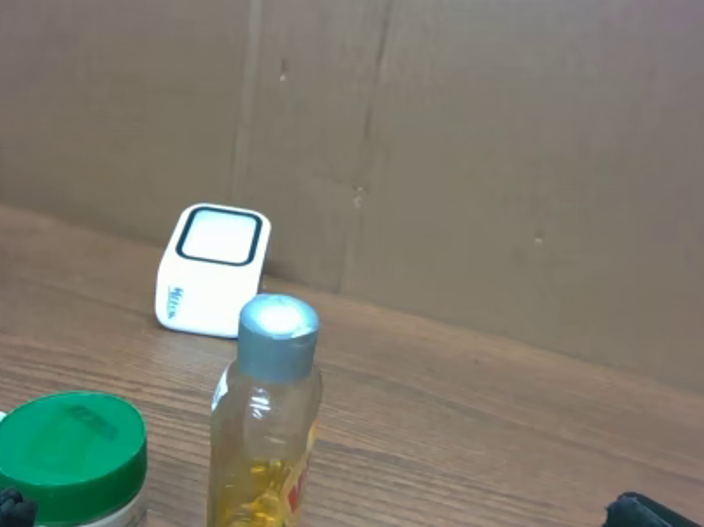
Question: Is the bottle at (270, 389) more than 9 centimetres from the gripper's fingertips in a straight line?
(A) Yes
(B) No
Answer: A

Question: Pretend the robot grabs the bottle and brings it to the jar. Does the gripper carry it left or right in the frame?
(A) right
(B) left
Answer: B

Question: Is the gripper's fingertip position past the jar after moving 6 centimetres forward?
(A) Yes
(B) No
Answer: B

